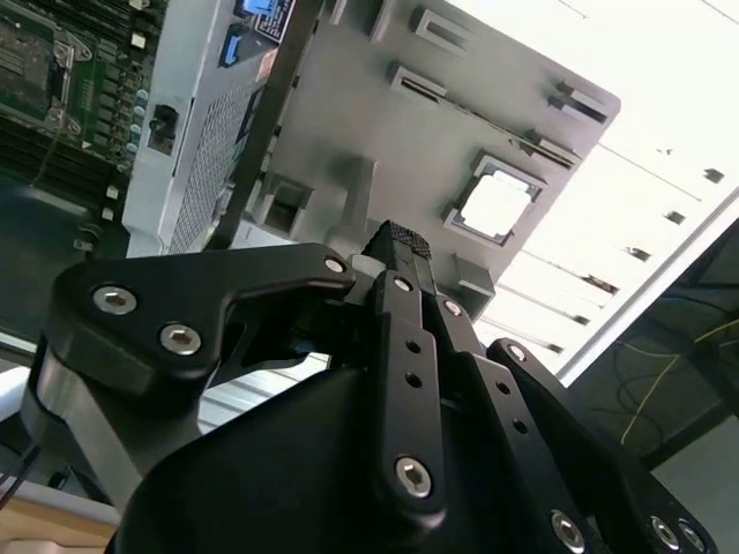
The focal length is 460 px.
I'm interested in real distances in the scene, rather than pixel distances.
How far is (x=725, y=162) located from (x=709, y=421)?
1.676 meters

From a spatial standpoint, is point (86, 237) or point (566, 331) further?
point (566, 331)

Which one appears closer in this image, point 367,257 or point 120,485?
point 120,485

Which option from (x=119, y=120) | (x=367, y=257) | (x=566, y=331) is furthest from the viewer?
(x=566, y=331)

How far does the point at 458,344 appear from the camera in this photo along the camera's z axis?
0.113m

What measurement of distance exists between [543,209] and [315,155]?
0.609 ft

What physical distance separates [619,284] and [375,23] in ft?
1.003

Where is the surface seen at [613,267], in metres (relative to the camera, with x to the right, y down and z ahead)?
(0.217, -0.006, 0.400)

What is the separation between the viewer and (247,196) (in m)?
0.361

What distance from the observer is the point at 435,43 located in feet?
0.941

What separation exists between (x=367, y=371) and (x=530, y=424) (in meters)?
0.034

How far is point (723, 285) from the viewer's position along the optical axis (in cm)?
119.4

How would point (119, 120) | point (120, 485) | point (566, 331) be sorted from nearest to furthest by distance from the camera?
point (120, 485), point (119, 120), point (566, 331)

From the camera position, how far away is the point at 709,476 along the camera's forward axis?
1.576 m

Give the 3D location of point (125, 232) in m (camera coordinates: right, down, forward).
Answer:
(-0.197, -0.033, 0.369)

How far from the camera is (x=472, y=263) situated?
1.290ft

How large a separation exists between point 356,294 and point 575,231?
0.322 m

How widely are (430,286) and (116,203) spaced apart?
1.008ft

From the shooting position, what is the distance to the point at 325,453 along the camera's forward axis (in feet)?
0.233

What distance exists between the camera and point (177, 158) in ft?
0.624

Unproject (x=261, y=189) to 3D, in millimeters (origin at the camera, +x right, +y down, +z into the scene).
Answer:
(-85, -67, 366)

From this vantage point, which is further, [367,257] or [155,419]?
[367,257]

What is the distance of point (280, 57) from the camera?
12.03 inches
